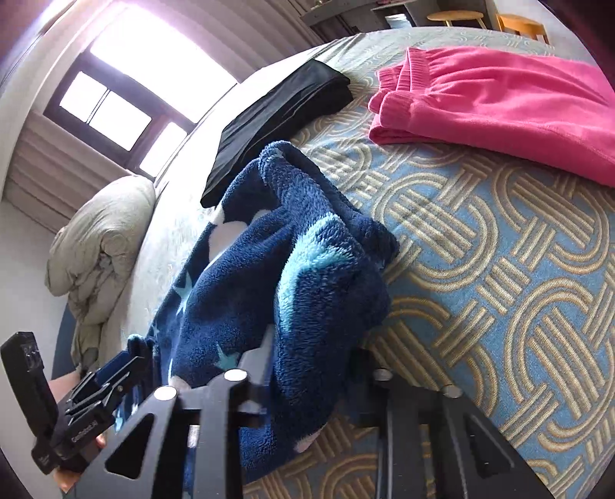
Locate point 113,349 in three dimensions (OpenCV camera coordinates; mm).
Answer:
(-684, 280, 586)

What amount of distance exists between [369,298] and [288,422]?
0.06 meters

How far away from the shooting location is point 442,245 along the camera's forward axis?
0.12m

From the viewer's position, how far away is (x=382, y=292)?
0.09 metres

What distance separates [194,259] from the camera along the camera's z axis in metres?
0.23

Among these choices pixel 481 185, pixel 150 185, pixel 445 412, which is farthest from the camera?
pixel 150 185

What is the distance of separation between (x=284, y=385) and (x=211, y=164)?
0.54 metres

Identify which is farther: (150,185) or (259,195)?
(150,185)

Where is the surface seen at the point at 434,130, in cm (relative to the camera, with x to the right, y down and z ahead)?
(8.0, -8.9, 11.7)

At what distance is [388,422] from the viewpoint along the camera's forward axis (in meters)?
0.06

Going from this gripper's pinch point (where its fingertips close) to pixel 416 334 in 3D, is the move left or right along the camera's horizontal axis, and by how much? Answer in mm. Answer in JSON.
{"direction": "right", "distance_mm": 56}

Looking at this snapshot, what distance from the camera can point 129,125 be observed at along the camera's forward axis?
56.16 inches

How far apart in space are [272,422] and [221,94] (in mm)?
2522

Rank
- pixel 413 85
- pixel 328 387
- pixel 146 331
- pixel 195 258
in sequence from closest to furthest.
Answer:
1. pixel 328 387
2. pixel 413 85
3. pixel 195 258
4. pixel 146 331

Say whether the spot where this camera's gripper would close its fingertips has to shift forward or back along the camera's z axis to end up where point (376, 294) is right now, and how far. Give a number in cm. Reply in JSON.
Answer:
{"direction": "back", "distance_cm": 3.9}

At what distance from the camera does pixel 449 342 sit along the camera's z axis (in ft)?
0.33

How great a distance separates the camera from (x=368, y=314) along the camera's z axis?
0.297 feet

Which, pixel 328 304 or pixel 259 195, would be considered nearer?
pixel 328 304

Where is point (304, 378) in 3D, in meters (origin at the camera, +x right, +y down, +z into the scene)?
(-0.001, 0.038, 0.076)

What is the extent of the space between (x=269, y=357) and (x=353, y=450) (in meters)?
0.08

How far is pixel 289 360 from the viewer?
0.08m

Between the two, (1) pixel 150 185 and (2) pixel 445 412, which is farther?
(1) pixel 150 185

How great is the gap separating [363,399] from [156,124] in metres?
2.52

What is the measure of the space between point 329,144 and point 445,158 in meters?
0.12

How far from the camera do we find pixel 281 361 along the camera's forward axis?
8.0cm

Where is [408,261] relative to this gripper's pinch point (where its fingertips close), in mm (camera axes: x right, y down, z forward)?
(57, -41, 2)

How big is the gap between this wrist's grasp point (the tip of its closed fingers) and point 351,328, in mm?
48
